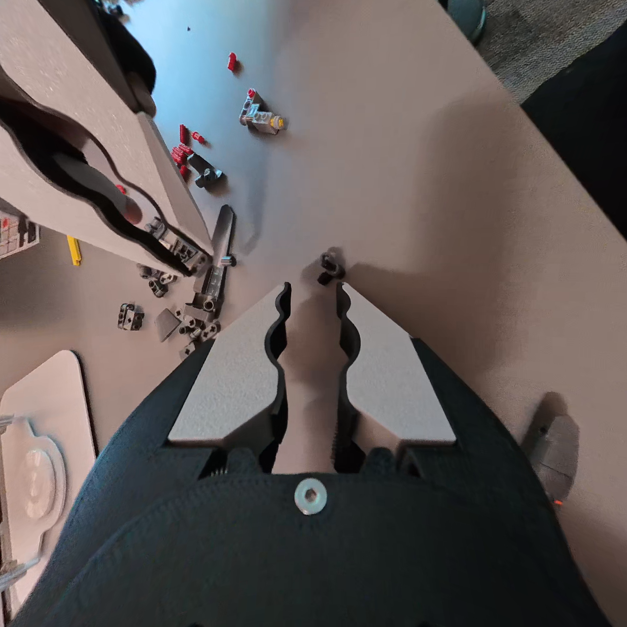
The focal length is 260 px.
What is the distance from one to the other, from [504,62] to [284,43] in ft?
3.344

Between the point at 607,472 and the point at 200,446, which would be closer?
the point at 200,446

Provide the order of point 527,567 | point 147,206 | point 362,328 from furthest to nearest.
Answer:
point 147,206 > point 362,328 > point 527,567

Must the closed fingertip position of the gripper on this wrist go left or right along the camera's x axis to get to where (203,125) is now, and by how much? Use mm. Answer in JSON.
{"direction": "left", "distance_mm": 91}

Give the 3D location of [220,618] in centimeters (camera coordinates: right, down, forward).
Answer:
(-1.3, 4.3, 3.7)

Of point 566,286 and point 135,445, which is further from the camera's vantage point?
point 566,286

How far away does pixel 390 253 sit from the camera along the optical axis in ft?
0.491

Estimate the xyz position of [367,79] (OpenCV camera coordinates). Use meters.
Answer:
(0.033, -0.145, 0.163)

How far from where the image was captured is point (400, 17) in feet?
0.515

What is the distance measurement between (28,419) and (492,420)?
422 mm

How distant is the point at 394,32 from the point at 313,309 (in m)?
0.173

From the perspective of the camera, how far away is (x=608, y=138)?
0.154 metres

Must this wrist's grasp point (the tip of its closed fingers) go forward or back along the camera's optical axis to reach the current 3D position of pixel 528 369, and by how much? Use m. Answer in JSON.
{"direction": "back", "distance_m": 0.031}

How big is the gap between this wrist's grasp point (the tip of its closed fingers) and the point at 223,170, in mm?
130

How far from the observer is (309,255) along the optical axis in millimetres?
170

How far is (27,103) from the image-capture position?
0.113 meters

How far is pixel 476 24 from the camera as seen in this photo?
0.801m

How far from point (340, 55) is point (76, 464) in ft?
1.299

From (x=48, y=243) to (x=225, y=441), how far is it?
0.386 metres

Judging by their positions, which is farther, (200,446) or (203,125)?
(203,125)

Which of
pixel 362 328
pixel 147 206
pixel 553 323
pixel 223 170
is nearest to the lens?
pixel 362 328

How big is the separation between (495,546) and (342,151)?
18.7 cm

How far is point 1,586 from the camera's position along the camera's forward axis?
0.743 feet

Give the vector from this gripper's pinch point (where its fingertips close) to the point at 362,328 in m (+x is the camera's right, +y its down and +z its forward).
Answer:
(0.018, 0.021, -0.053)

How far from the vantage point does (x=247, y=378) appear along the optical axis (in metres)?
0.078

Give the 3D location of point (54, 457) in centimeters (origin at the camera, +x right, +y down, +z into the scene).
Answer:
(-24.8, 13.7, 25.1)

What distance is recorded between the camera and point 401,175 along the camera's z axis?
150 mm
